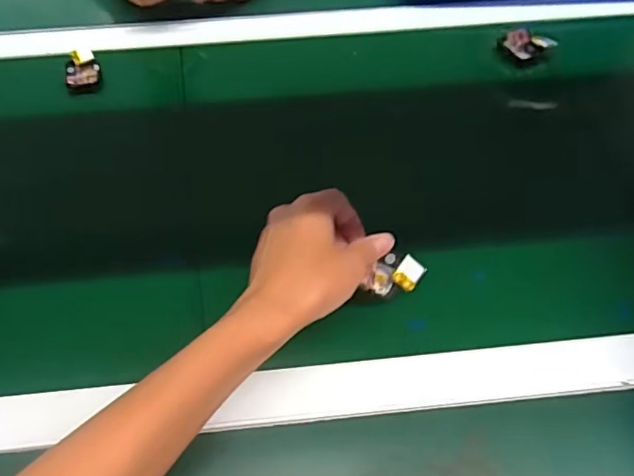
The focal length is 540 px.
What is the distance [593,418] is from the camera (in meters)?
0.417

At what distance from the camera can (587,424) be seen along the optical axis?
0.413m

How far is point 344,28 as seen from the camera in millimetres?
727

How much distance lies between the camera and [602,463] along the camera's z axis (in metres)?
0.402

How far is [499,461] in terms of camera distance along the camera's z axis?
1.289 feet

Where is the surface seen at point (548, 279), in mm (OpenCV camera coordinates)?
(187, 37, 491)

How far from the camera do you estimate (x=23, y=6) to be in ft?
2.610

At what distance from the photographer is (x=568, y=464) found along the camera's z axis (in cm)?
39.6

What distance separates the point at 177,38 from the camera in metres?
0.642

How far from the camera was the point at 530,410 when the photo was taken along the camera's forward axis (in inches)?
16.13

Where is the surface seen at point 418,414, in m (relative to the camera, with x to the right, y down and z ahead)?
(0.068, 0.127, 0.398)
